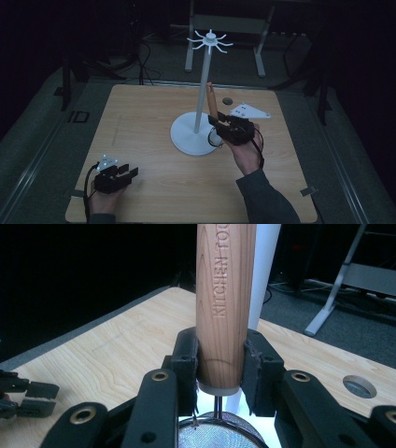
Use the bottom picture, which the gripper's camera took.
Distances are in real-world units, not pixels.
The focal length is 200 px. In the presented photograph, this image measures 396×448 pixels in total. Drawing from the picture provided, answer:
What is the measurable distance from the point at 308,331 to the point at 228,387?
4.682ft

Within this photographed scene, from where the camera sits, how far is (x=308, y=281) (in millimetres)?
1898

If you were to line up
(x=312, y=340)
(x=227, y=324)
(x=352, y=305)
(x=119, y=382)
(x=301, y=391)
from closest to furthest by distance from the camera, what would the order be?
1. (x=301, y=391)
2. (x=227, y=324)
3. (x=119, y=382)
4. (x=312, y=340)
5. (x=352, y=305)

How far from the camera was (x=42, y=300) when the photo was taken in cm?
104.3

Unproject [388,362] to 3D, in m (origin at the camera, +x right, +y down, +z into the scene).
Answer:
(1.075, 0.152, 1.139)

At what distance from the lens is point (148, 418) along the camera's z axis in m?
0.053

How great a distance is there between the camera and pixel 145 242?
1.329m

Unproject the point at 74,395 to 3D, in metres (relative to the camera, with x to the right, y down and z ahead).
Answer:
(-0.223, 0.108, 0.364)

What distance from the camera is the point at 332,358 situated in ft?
1.349

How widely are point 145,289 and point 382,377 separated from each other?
1404 millimetres

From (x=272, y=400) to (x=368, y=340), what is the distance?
1614 mm

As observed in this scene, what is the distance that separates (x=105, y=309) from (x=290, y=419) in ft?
4.676

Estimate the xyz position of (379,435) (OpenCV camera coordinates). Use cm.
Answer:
(5.0, 2.8, 5.6)

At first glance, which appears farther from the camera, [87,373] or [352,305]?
[352,305]

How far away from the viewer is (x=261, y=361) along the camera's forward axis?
0.247 feet

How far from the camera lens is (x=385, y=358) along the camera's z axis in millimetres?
1168

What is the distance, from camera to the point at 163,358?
428 mm

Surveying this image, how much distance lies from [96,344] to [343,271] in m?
1.531

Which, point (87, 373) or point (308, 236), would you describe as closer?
point (87, 373)

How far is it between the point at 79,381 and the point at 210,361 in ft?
1.264

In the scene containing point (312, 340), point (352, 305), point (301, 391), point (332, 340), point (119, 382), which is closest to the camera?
point (301, 391)

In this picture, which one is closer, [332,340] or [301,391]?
[301,391]

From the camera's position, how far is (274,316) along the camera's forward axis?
1535mm
